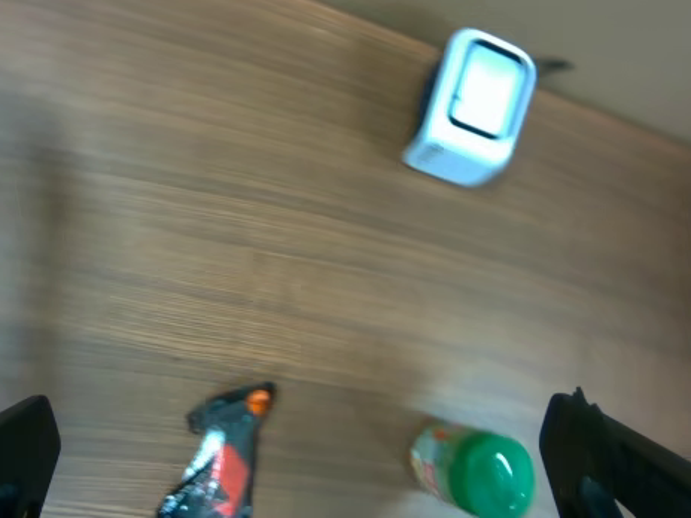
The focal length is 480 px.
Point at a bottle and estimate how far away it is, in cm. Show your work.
Pixel: (471, 463)
Edges: (409, 457), (534, 486)
Span in the image = √((534 − 409)² + (486 − 457)²) = 128 px
True span ≈ 10.2 cm
Depth = focal length × true span / span in the image = 480 × 10.2 / 128 = 38.2 cm
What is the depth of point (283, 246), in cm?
44.6
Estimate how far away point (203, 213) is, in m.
0.43
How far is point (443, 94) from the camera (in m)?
0.45
